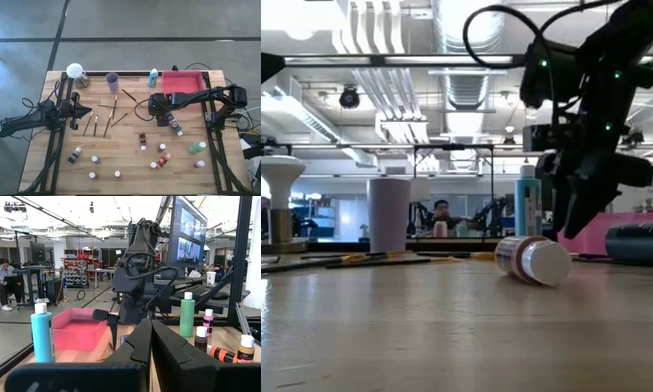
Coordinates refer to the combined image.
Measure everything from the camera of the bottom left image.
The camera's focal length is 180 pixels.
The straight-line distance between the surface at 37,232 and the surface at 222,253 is 13.1 ft.
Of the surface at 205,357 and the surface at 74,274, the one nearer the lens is the surface at 205,357.
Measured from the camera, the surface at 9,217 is 12.2 ft away.
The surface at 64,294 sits 11.6 ft from the camera.
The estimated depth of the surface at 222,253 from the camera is 11.6 ft.
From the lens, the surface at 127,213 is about 12.6 ft away.
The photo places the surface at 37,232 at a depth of 12.9 ft.
